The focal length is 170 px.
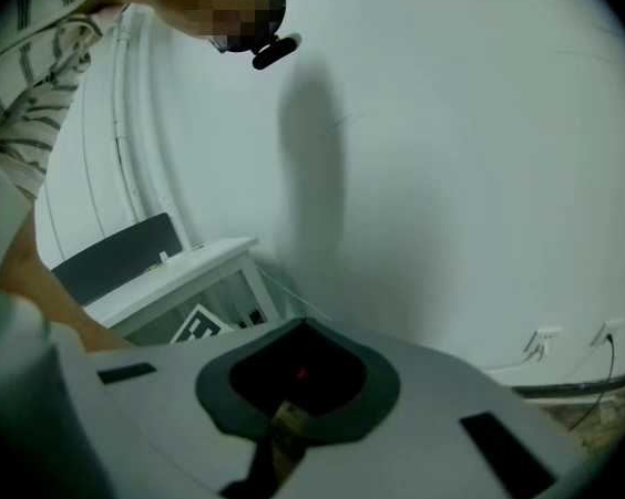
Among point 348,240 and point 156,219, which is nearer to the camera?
point 348,240

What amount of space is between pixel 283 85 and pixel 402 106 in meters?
0.325

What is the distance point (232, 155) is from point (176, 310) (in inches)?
36.04

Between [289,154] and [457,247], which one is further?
[289,154]

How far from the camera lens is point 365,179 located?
35.4cm

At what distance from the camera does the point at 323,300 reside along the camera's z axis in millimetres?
658

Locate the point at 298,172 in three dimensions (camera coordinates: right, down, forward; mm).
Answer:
(-38, -220, 447)

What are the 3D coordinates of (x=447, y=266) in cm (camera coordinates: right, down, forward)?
(30.7, 4.1, 33.0)

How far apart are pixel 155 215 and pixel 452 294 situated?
54.36 inches

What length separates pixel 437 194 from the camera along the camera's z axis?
0.279 metres

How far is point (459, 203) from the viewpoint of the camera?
0.850 ft

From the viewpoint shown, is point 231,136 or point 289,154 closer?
point 289,154

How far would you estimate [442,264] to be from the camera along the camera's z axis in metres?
0.336

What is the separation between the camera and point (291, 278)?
0.707m

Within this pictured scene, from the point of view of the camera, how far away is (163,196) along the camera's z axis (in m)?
0.725

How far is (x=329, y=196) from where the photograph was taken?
1.412ft

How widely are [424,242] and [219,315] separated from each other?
1.162m

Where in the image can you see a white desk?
(192, 262)
